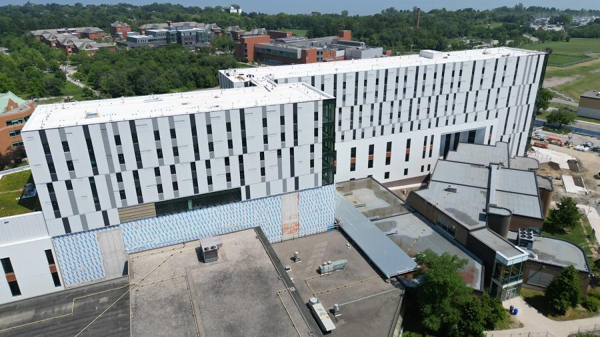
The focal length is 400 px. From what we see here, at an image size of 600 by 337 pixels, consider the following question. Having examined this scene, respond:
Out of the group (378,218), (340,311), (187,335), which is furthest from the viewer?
(378,218)

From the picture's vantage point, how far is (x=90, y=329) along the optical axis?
41.4 m

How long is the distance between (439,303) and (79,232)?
149 feet

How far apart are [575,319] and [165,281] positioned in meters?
54.8

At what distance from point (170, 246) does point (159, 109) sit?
1877cm

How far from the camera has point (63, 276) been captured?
51.0 metres

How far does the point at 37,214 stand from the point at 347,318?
127ft

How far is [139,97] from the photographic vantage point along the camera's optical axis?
60000mm

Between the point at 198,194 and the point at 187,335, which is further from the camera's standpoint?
the point at 198,194

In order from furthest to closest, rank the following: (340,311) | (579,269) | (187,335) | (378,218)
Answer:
(378,218)
(579,269)
(340,311)
(187,335)

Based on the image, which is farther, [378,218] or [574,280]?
[378,218]

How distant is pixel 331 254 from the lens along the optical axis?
58500 mm

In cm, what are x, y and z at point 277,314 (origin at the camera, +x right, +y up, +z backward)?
(-238, -1561, -4225)

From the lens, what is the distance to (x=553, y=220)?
74.9 metres

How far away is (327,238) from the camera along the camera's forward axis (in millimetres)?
62594

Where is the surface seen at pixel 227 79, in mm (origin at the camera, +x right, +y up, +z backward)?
(-14251, 17375, -77312)

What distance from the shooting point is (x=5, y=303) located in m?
45.8

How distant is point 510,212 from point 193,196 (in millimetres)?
48639

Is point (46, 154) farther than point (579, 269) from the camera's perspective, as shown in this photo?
No

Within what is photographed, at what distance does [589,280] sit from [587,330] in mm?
7328

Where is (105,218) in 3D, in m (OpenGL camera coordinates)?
(-24.83, -6.43, -50.59)

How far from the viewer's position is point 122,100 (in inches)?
2290

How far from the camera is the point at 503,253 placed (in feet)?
181
